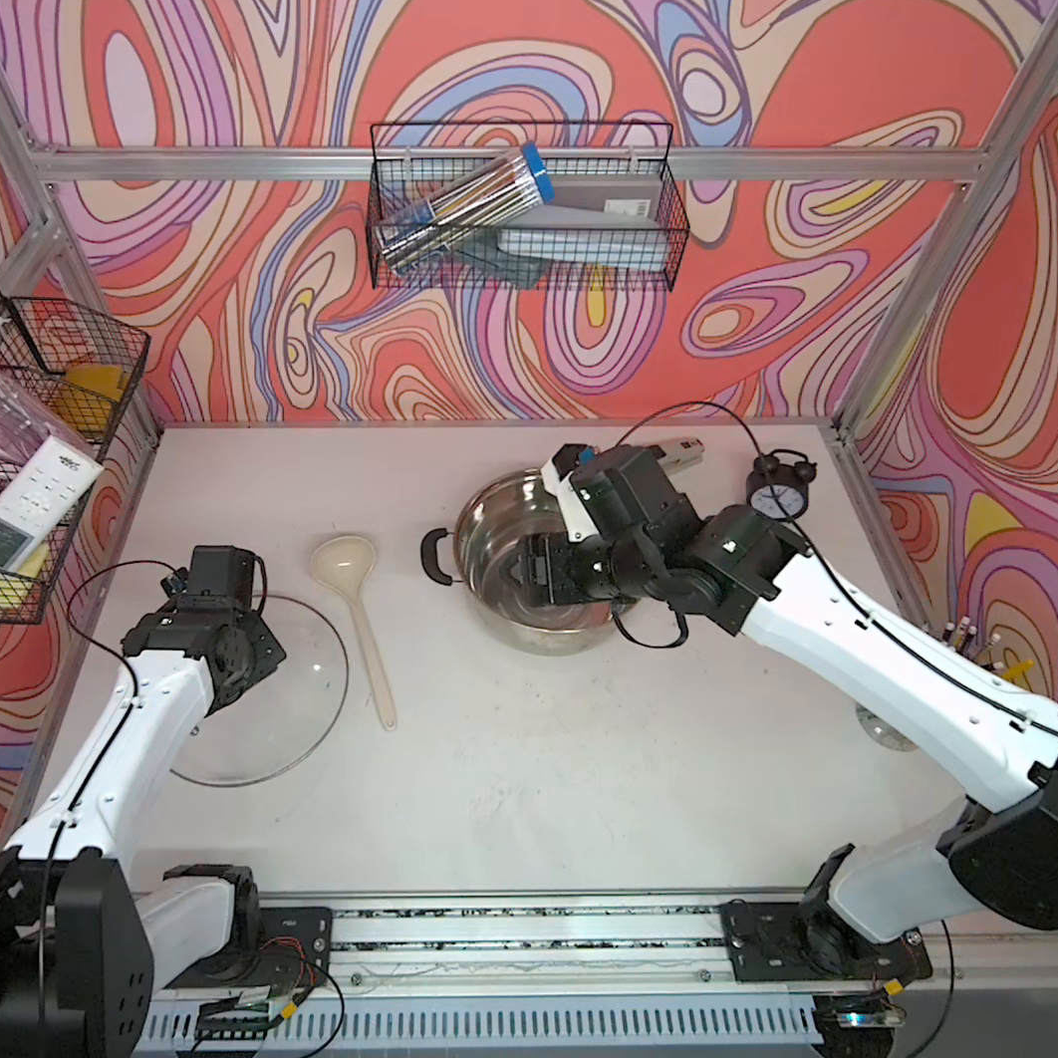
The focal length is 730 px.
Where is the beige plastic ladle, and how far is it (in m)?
(382, 689), 0.922 m
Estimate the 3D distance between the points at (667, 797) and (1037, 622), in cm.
48.1
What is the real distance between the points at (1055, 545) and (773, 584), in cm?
56.6
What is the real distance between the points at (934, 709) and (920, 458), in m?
0.770
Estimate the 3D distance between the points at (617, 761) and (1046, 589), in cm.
53.5
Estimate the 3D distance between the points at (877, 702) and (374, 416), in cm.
93.2
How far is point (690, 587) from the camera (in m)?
0.507
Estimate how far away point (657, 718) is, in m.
0.910
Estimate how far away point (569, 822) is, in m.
0.828
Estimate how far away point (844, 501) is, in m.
1.134
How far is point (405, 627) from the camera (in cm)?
98.9
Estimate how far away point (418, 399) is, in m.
1.238
